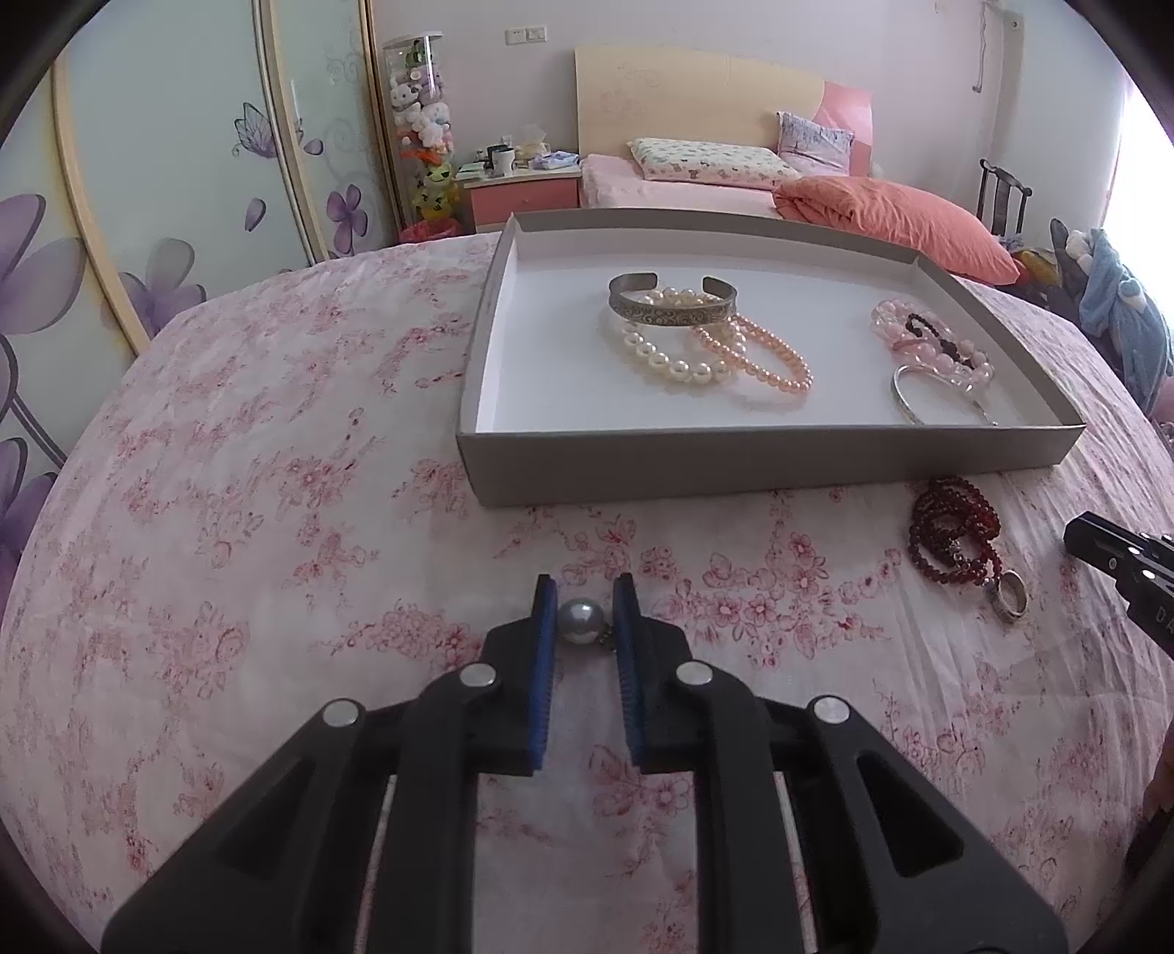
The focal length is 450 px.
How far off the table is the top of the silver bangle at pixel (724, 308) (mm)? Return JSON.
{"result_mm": 21}
